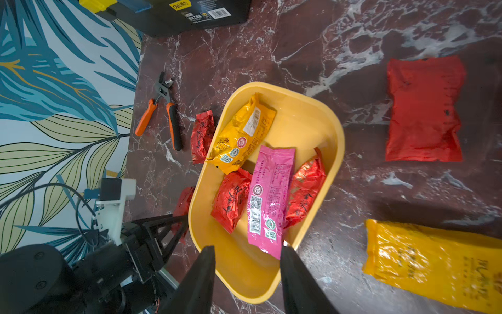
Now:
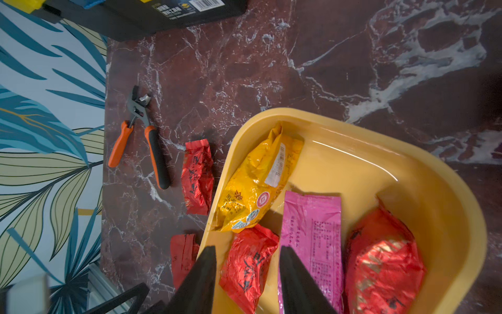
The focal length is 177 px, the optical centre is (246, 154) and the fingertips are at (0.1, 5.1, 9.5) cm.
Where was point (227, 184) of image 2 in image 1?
[220, 133]
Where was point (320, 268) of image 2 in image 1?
[275, 190]
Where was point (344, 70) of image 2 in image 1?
[305, 64]
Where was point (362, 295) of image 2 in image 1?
[292, 195]
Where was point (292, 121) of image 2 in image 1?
[263, 92]
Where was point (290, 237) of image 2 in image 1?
[259, 172]
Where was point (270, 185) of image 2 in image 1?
[247, 133]
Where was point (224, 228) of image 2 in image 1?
[215, 158]
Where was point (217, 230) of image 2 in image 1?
[211, 160]
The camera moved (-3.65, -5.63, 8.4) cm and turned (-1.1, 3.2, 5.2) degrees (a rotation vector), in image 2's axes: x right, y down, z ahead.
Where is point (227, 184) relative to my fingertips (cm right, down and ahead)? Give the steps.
Match in image 1: (220, 133)
Lens distortion: small, but non-square pixels can throw off triangulation
Depth ≈ 17.2 cm
Right of the camera ≈ -1.8 cm
Down from the camera ≈ 2.7 cm
From the fingertips = (right, down, depth) − fingertips = (-1.8, 2.7, 17.2) − (0.1, 5.1, 9.5) = (-1.9, -2.4, 7.7) cm
Between the fingers? no
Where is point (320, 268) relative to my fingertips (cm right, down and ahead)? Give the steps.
Match in image 1: (275, 190)
Lens distortion: small
Without the rotation = (275, 190) rotated by (1.1, -3.2, -5.2) degrees = (268, 184)
Disparity in y = 184 − 268 = -84 px
Pixels from centre = 184 − 154 = 30 px
Depth = (focal length × move down − pixels from centre × move ahead) / disparity = (177 × (-5.63) − 30 × 8.4) / (-84) = (-996.51 − 252) / (-84) = -1248.51 / (-84) = 14.9 cm
Right of the camera ≈ 6.3 cm
Down from the camera ≈ 9.0 cm
From the fingertips = (right, down, depth) − fingertips = (6.3, 9.0, 14.9) − (0.1, 5.1, 9.5) = (6.2, 3.9, 5.4) cm
Between the fingers? no
